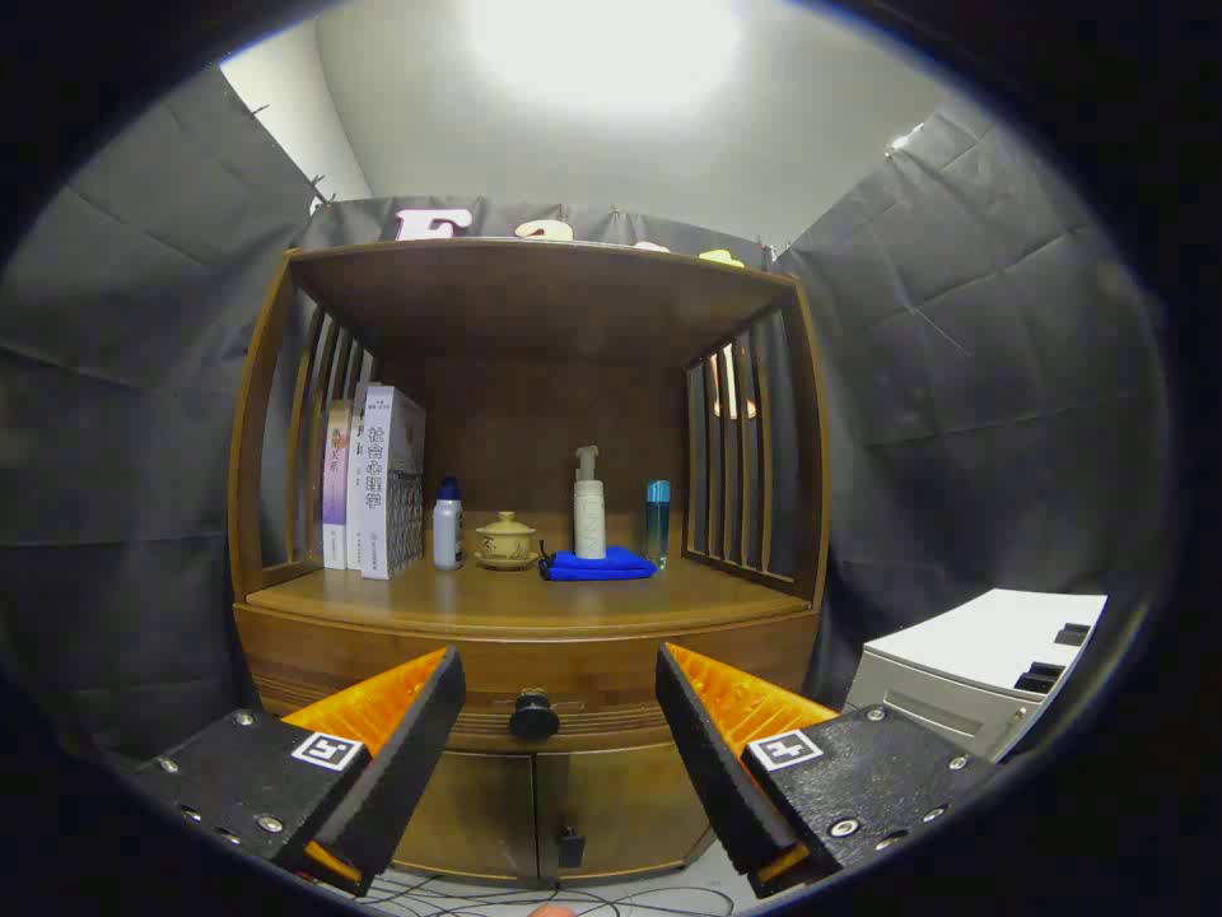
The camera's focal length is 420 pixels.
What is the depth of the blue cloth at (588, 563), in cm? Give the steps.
Actual size ≈ 12.4 cm
Edge pixels: (550, 563), (651, 563)
Size in the image = 651 - 550 = 101 px
Depth = focal length · actual size / size in the image = 420 · 12.4 / 101 = 51.6 cm
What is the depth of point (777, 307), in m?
0.404
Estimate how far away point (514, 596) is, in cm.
40.9
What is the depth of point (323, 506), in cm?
45.6
